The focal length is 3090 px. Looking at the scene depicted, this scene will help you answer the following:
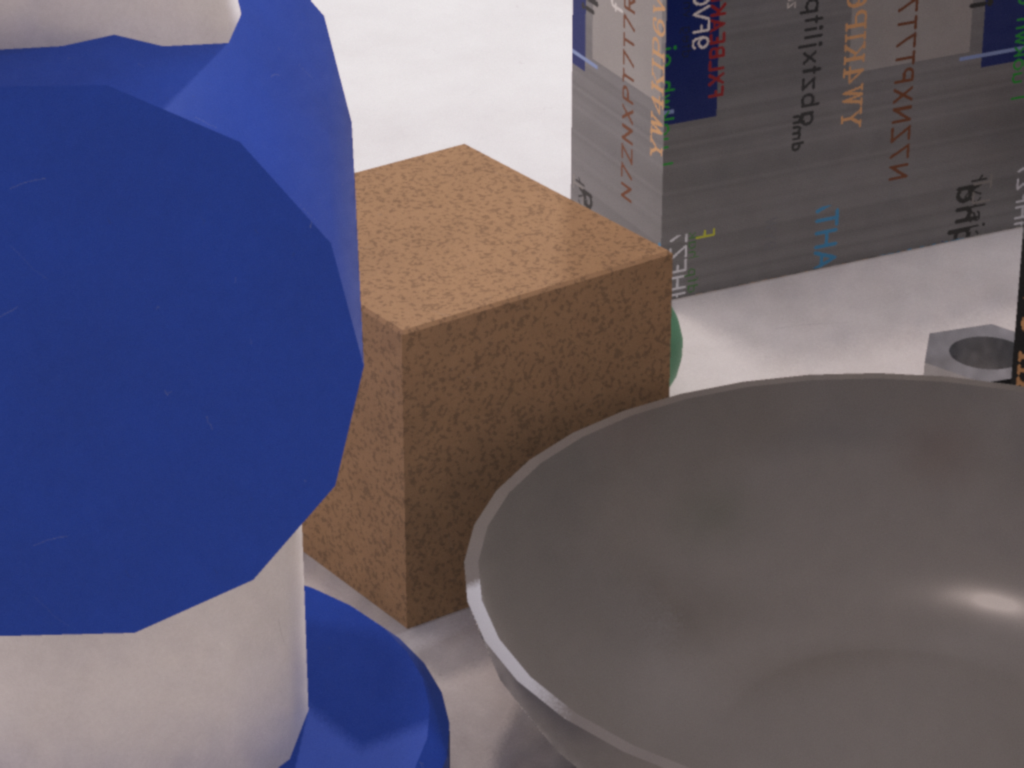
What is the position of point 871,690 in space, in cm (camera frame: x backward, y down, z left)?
(-69.4, 6.9, -8.1)

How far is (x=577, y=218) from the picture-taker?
74.9 centimetres

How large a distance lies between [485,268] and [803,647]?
11.5 centimetres

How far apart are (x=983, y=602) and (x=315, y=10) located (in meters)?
0.22

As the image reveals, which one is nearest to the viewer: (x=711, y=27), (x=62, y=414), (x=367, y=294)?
(x=62, y=414)

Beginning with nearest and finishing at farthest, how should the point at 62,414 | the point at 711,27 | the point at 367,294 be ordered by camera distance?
the point at 62,414 < the point at 367,294 < the point at 711,27

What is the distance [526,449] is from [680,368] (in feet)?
0.44

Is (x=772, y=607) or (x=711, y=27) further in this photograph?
(x=711, y=27)

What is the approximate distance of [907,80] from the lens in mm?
898

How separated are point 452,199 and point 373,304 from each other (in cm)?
6.4

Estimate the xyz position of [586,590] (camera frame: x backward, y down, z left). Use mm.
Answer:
(-700, 47, -17)

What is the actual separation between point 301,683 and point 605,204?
0.32 metres

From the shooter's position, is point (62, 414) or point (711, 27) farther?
point (711, 27)

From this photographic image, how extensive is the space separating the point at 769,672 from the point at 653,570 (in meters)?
0.04

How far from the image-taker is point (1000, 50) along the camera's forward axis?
909mm

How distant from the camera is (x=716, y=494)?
0.73 metres

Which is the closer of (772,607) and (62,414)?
(62,414)

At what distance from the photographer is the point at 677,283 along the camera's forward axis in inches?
35.06

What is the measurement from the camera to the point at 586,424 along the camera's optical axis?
73.5 cm

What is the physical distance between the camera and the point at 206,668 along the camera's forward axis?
1.915 ft

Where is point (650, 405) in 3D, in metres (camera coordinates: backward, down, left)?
(-0.726, 0.005, -0.033)

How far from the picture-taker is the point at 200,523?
1.780 feet

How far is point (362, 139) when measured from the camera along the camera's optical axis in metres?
1.00
